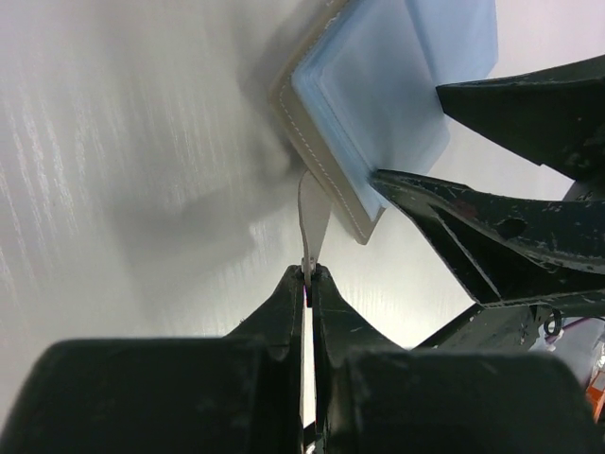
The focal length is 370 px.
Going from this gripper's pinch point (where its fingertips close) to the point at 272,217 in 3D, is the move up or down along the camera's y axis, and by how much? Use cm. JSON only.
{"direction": "up", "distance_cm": 2.4}

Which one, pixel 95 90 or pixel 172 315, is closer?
pixel 95 90

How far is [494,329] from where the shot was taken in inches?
14.23

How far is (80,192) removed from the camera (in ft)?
0.380

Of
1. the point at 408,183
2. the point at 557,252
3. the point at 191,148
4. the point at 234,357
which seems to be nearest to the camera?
the point at 234,357

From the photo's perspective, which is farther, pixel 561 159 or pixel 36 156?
pixel 561 159

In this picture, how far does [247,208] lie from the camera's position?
155mm

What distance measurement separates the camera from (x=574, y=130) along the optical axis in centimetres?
15.7

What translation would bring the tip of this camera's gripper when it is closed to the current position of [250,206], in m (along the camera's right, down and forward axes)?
(-0.025, -0.028, 0.007)

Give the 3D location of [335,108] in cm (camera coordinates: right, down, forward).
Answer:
(1.2, -5.0, 15.4)

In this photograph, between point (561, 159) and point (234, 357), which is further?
point (561, 159)

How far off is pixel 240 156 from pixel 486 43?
0.510ft

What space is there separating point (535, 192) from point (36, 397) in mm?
403

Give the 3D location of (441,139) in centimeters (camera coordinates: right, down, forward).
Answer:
(7.4, -4.9, 20.4)

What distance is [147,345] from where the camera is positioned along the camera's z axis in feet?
0.111

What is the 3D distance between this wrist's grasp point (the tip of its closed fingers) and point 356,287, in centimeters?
7.3

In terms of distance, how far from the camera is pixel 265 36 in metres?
0.141

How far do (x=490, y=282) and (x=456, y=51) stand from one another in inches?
4.69

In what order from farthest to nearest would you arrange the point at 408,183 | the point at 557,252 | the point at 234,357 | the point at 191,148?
the point at 408,183
the point at 191,148
the point at 557,252
the point at 234,357

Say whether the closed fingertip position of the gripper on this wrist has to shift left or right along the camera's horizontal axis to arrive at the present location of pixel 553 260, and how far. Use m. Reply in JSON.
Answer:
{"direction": "right", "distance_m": 0.069}

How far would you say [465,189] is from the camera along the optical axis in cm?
14.0

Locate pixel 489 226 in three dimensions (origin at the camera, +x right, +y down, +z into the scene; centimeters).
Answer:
(6.2, 0.0, 12.5)

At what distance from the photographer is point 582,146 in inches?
6.31

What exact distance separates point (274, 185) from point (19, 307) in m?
0.099

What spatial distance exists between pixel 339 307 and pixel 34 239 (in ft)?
0.310

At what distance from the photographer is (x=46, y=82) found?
4.10 inches

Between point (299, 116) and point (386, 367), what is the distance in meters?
0.129
